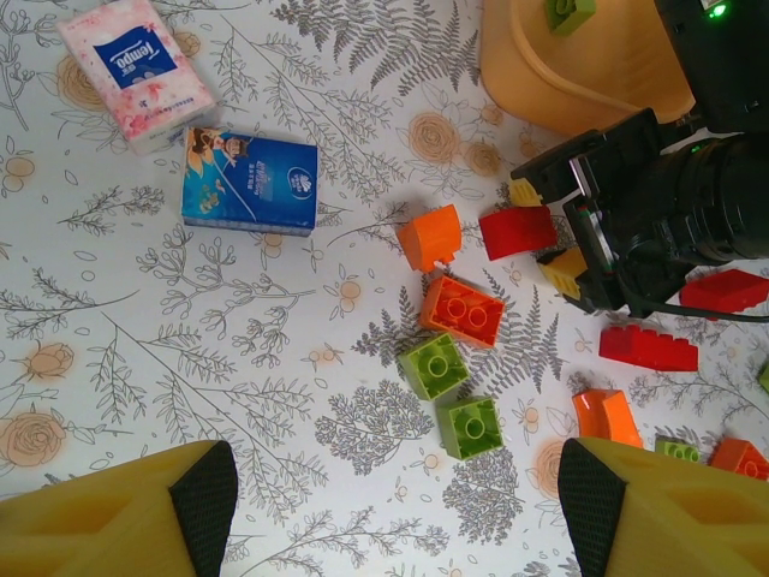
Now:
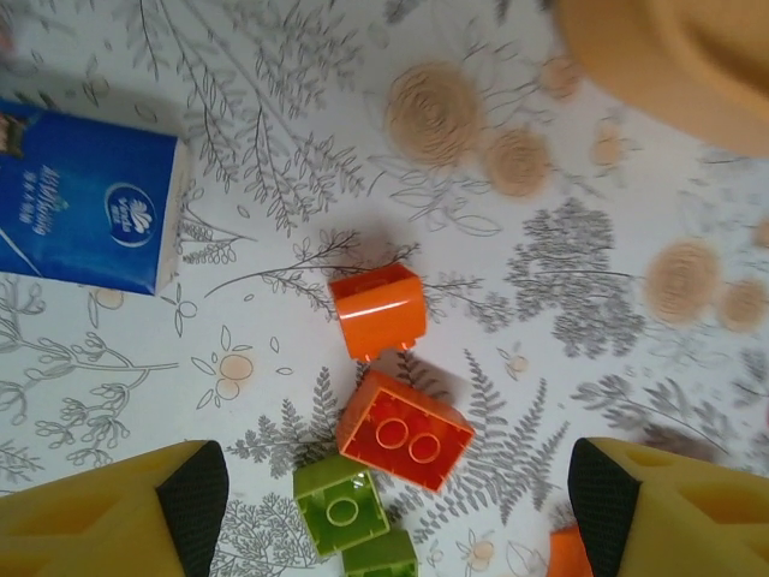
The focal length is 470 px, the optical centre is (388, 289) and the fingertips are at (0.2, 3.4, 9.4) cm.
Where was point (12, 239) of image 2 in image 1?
[244, 199]
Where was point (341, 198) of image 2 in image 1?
[394, 184]
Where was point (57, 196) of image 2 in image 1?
[264, 175]
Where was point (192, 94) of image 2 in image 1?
[309, 136]
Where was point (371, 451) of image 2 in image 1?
[447, 319]
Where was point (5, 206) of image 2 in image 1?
[241, 181]
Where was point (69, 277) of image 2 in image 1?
[270, 219]
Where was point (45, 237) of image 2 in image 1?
[259, 196]
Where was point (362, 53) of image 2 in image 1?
[391, 110]
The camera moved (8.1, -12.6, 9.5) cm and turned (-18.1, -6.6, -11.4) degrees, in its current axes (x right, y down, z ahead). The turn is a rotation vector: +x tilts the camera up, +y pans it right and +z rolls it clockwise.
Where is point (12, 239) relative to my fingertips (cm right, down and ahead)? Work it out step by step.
Same point in image 1: (244, 199)
Lens distortion: small
Corrected for the turn = (244, 199) rotated by (18.1, 6.6, 11.4) degrees = (325, 10)
Disparity in x = 325 - 12 = 313 px
Pixels from centre = 325 - 388 = -63 px
Depth = (focal length * move right - pixels from centre * move ahead) / disparity = (470 * 8.1 - (-63) * 9.5) / 313 = (3807 - (-598.5)) / 313 = 4405.5 / 313 = 14.1 cm
Right of the camera ~ -11.5 cm
Down from the camera ~ -1.5 cm
From the fingertips = (right, down, depth) - fingertips = (-11.5, -1.5, 14.1) - (0.2, 3.4, 9.4) = (-11.7, -4.9, 4.7) cm
Would the fingertips close on that exact spot? no
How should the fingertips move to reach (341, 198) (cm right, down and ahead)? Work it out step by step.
Same point in image 1: (394, 184)
Lens distortion: small
Corrected for the turn = (394, 184) rotated by (18.1, 6.6, 11.4) degrees = (493, 18)
Disparity in y = 18 - 198 = -180 px
Pixels from centre = 18 - 289 = -271 px
Depth = (focal length * move down - pixels from centre * move ahead) / disparity = (470 * (-12.6) - (-271) * 9.5) / (-180) = (-5922 - (-2574.5)) / (-180) = -3347.5 / (-180) = 18.6 cm
Right of the camera = (x - centre x) * depth / focal length = (341 - 388) * 18.6 / 470 = -1.9 cm
Down from the camera = (y - centre y) * depth / focal length = (198 - 289) * 18.6 / 470 = -3.6 cm
From the fingertips = (right, down, depth) - fingertips = (-1.9, -3.6, 18.6) - (0.2, 3.4, 9.4) = (-2.1, -7.0, 9.2) cm
Would the fingertips close on that exact spot? no
